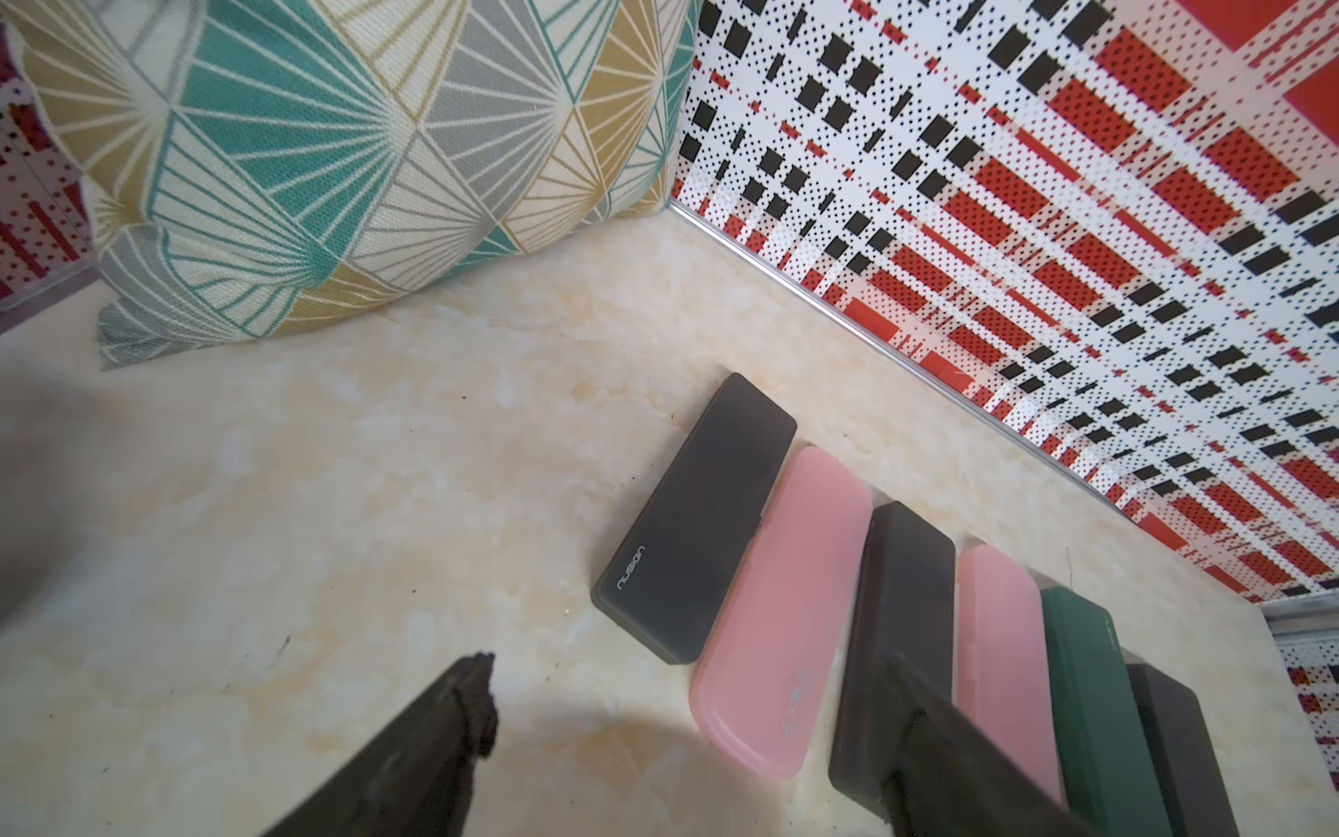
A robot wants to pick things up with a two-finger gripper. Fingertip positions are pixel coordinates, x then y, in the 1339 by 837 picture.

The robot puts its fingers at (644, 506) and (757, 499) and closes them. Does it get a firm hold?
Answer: No

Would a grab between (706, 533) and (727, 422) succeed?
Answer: No

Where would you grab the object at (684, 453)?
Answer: [[653, 460], [755, 543]]

